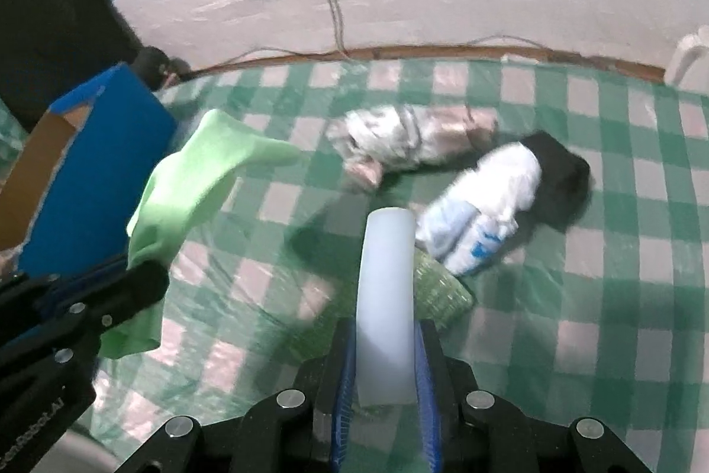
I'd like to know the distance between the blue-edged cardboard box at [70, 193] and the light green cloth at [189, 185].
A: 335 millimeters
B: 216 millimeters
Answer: B
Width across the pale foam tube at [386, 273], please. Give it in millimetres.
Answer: 19 millimeters
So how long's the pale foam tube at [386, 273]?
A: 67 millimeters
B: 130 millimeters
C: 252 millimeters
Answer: A
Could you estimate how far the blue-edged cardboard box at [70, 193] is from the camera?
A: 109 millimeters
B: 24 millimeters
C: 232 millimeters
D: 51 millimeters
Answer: C
